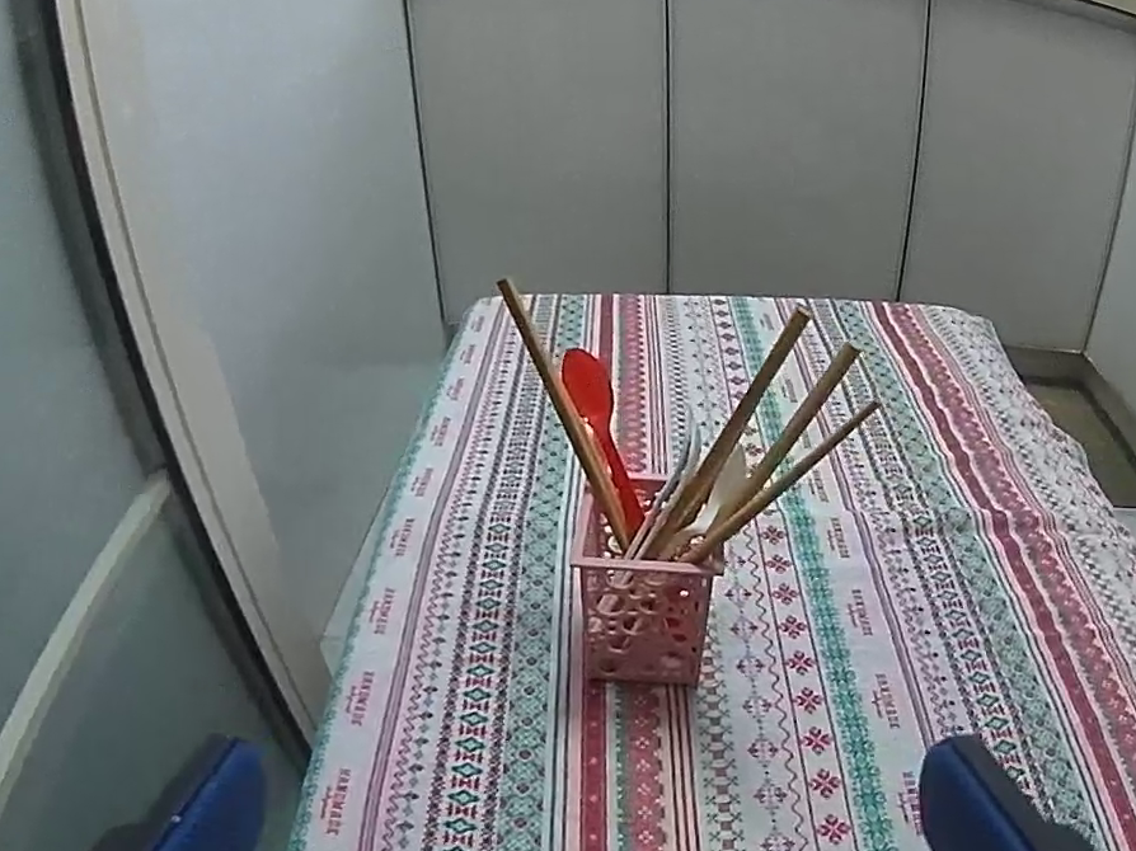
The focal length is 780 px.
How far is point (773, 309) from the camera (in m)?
0.679
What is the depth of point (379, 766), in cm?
38.1
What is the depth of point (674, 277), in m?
1.206
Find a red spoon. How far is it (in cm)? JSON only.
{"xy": [596, 407], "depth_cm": 38.9}
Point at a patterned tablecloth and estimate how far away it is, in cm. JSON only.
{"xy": [826, 737], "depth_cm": 39.1}
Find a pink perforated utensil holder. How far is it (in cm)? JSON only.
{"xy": [646, 609], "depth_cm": 38.1}
